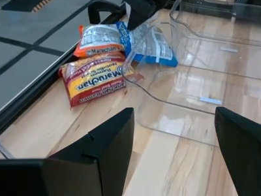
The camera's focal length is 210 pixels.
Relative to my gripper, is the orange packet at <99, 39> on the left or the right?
I'm going with left.

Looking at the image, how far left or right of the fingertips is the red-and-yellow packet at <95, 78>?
Maybe 12 cm to the left.

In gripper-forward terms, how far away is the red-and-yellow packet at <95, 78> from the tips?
Roughly 28 cm ahead of the tips.

